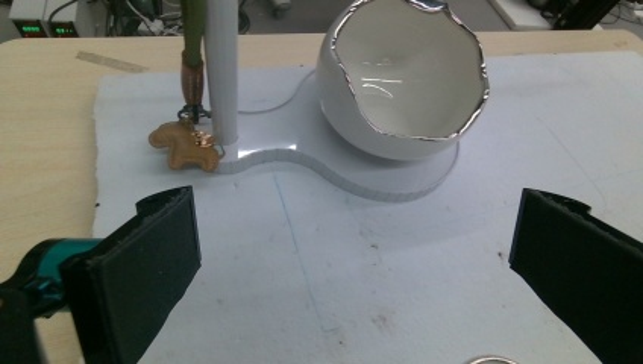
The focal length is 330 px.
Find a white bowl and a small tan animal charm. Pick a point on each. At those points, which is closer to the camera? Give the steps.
White bowl: pixel (402, 84), depth ≈ 30.7 cm
Small tan animal charm: pixel (188, 141), depth ≈ 25.2 cm
Comparison: 25.2 < 30.7
Closer to the camera: small tan animal charm
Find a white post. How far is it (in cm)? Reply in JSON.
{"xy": [222, 18], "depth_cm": 17.7}
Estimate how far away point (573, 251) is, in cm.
7.4
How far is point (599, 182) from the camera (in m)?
0.359
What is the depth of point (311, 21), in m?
1.523
